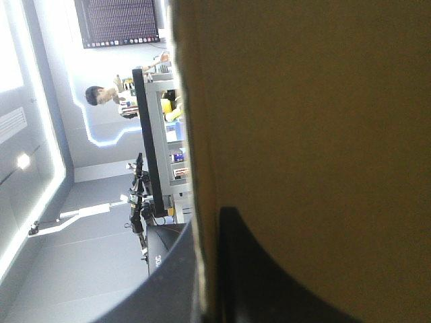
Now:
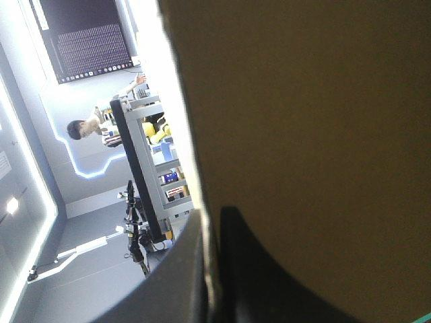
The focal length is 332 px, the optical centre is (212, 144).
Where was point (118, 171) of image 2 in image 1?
[130, 144]
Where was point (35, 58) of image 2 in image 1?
[64, 19]
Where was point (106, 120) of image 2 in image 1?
[126, 89]
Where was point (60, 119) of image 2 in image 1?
[80, 83]
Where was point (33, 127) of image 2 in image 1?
[53, 87]
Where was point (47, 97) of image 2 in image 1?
[70, 60]
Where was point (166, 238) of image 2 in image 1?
[167, 214]
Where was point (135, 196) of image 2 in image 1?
[144, 169]
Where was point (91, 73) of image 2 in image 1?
[116, 42]
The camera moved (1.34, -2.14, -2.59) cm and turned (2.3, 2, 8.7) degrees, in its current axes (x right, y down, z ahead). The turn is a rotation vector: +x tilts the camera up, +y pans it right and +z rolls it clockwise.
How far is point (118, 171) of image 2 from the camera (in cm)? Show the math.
Match in image 1: (130, 144)
Lens distortion: small
Without the rotation = (130, 144) rotated by (-2.3, -2, -8.7) degrees = (119, 171)
Parallax in x = 119 - 118 = 1 px, too small to triangulate
Estimated depth: about 669.1 cm
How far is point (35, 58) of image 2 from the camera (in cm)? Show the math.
Match in image 1: (64, 19)
Lens distortion: small
Without the rotation = (64, 19) rotated by (-2.3, -2, -8.7) degrees = (36, 57)
Parallax in x = 36 - 35 = 1 px, too small to triangulate
Estimated depth: about 589.4 cm
